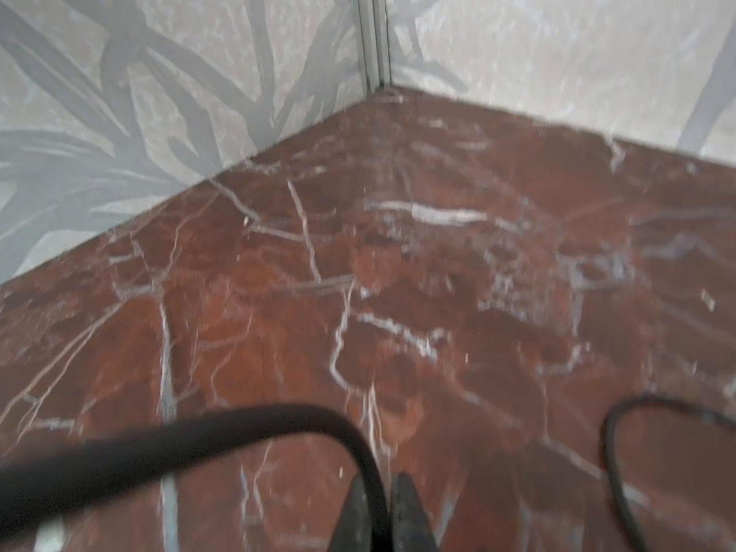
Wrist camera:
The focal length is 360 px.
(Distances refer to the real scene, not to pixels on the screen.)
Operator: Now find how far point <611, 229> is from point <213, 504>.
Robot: 11.3 inches
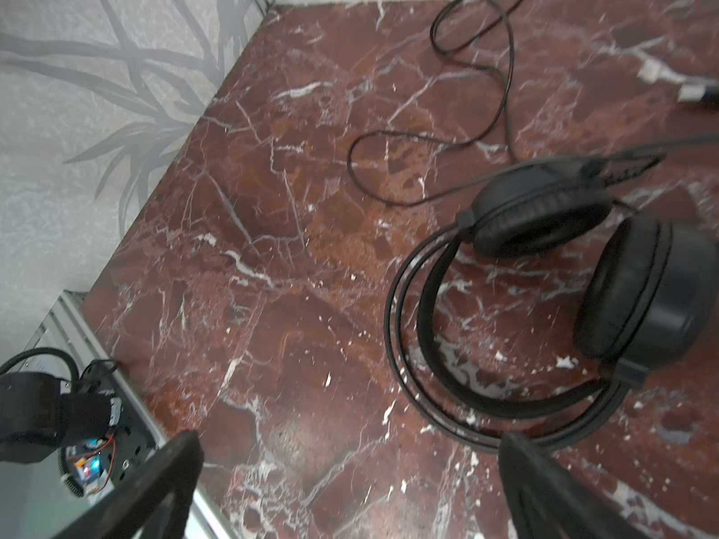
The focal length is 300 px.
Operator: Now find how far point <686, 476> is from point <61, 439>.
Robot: 24.0 inches
